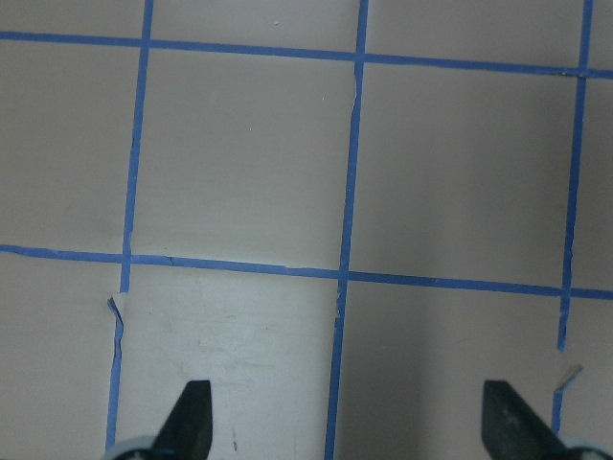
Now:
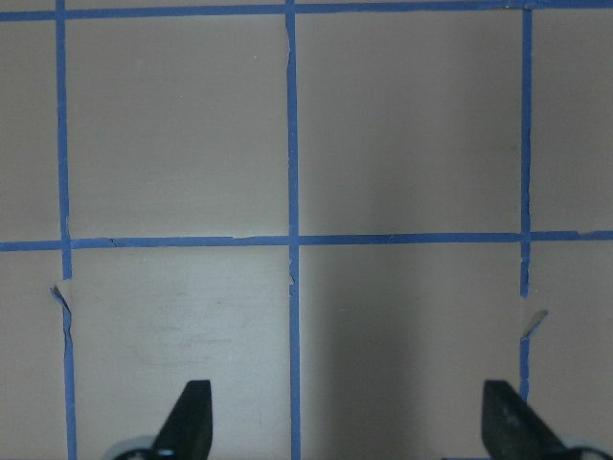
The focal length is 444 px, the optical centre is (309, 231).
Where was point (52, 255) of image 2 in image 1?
[112, 268]
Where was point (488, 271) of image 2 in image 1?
[527, 322]
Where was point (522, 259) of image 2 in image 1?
[561, 313]
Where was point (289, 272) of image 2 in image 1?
[336, 306]
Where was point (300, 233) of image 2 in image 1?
[350, 269]
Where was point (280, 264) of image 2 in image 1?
[328, 297]
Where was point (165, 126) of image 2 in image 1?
[232, 157]
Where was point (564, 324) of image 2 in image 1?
[597, 380]
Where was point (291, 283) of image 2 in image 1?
[337, 316]
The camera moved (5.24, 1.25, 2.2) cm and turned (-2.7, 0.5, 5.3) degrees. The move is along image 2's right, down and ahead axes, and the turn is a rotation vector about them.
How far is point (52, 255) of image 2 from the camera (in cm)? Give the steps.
In image 1: (112, 268)
Lens distortion: small
Without the rotation = (112, 268) rotated by (2.7, -0.5, -5.3) degrees = (111, 265)
Parallax in x = 111 - 52 = 59 px
Pixels from centre = 111 - 309 = -198 px
Depth = (focal length * move right - pixels from centre * move ahead) / parallax = (444 * 5.24 - (-198) * 2.2) / 59 = (2326.56 - (-435.6)) / 59 = 2762.16 / 59 = 46.8 cm
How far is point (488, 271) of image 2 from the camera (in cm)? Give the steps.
In image 1: (527, 322)
Lens distortion: small
Without the rotation = (527, 322) rotated by (2.7, -0.5, -5.3) degrees = (527, 280)
Parallax in x = 527 - 488 = 39 px
Pixels from centre = 527 - 309 = 218 px
Depth = (focal length * move right - pixels from centre * move ahead) / parallax = (444 * 5.24 - 218 * 2.2) / 39 = (2326.56 - 479.6) / 39 = 1846.96 / 39 = 47.4 cm
